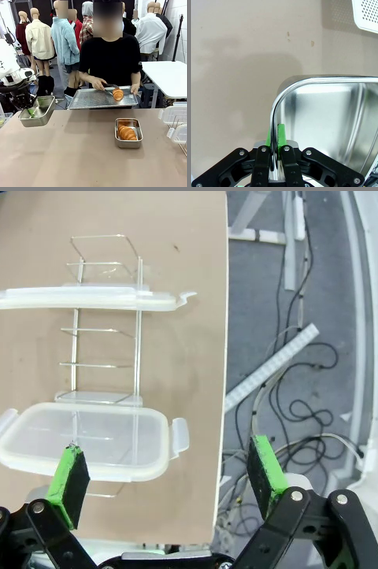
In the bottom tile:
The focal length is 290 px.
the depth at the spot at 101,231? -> Close to 370 millimetres.
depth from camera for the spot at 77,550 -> Looks like 69 millimetres.
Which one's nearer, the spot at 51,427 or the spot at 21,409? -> The spot at 51,427, by the look of it.
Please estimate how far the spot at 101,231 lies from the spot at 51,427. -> Just about 285 millimetres.
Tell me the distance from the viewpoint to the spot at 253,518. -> Approximately 1382 millimetres.
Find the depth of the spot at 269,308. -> 1292 millimetres from the camera.
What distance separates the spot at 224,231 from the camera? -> Maybe 381 millimetres.
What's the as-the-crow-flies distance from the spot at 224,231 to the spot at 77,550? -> I'd say 419 millimetres.
